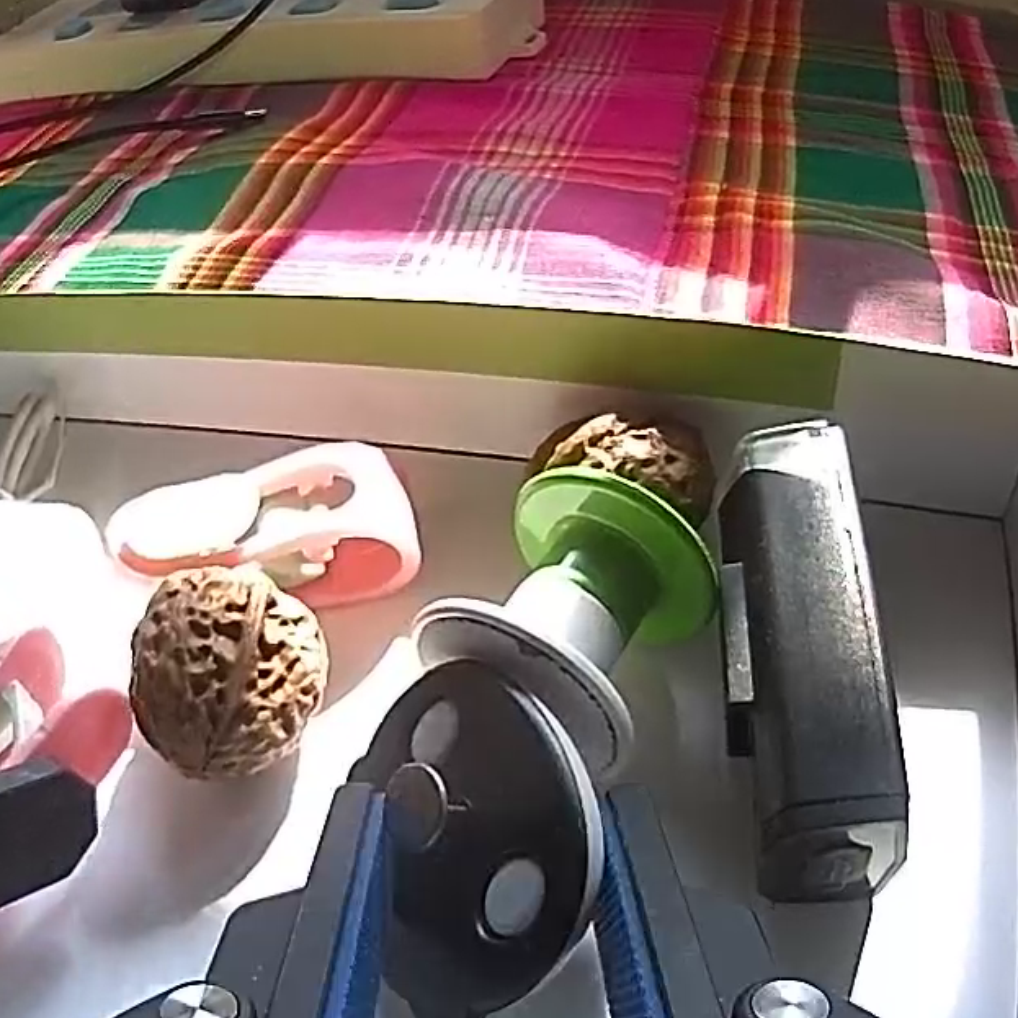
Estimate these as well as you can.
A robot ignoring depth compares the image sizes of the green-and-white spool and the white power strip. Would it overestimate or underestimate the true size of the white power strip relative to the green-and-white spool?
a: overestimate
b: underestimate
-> b
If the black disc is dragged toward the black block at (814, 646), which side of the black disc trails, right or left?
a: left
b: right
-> a
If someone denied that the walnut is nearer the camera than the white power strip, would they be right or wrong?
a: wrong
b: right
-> a
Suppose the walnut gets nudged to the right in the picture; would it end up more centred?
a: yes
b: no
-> a
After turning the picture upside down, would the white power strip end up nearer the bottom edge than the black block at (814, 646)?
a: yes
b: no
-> a
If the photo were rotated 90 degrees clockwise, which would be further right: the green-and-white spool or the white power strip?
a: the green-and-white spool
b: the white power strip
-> b
